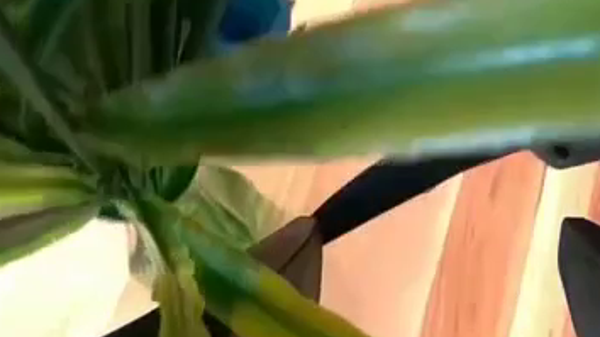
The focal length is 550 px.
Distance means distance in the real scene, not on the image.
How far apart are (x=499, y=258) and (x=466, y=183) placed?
1.59 inches

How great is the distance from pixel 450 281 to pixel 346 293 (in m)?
0.05

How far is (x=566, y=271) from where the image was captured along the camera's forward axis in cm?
9.4

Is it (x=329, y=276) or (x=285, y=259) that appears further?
(x=329, y=276)

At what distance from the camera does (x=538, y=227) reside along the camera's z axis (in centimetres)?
26.5

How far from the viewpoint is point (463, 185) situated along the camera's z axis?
27.1 centimetres

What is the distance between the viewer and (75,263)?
262 millimetres

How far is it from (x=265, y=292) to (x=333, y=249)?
190 millimetres

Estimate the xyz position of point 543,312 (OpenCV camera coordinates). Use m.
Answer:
(0.118, 0.071, 0.253)

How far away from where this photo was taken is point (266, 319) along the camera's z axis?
0.241 feet

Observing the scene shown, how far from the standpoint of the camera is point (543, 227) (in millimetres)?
265

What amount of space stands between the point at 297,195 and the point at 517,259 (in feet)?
0.37

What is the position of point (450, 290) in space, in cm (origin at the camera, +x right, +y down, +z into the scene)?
(7.2, 5.9, 25.7)

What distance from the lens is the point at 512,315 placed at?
253mm

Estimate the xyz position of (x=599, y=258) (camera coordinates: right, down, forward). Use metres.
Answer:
(0.048, 0.015, 0.082)

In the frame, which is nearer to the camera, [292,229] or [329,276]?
[292,229]

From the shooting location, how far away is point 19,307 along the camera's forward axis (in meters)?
0.26

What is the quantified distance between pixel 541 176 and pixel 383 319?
110 mm

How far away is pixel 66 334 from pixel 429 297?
0.16m

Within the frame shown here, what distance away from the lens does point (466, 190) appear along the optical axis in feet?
0.89

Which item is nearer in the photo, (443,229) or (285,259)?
(285,259)
